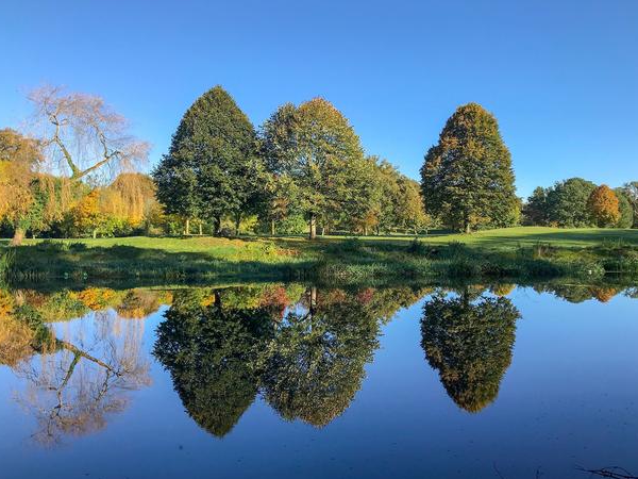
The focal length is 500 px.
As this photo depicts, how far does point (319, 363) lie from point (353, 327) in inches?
132

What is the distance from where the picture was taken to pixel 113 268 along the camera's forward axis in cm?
2346

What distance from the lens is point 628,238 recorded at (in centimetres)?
3414

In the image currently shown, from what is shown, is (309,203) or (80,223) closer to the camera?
(309,203)

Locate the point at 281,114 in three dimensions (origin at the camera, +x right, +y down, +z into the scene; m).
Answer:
(-2.75, -9.09, 35.95)

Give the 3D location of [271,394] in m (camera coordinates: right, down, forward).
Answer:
(-0.66, 2.15, 6.90)

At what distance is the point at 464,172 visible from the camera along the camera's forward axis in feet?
139

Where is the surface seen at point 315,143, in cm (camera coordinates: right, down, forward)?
(-26, -670, 3444)

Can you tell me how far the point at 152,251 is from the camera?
27.7 meters

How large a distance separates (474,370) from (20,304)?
13.6 metres

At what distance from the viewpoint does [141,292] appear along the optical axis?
59.9 ft

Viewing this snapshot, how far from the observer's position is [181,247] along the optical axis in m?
30.0

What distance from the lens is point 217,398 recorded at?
674cm

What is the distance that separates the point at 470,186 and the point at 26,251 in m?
33.0

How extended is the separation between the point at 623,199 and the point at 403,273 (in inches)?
2505

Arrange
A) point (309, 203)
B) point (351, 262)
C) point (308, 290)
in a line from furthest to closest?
point (309, 203) → point (351, 262) → point (308, 290)

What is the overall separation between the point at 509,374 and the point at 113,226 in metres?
61.8

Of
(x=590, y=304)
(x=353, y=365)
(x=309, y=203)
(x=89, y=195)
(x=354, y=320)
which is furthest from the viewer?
(x=89, y=195)

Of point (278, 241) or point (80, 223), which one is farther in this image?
point (80, 223)

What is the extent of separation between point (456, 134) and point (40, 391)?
42.1 m

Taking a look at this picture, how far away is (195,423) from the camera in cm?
599

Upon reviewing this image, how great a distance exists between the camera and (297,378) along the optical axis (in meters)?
7.58

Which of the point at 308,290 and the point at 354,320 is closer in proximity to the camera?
the point at 354,320
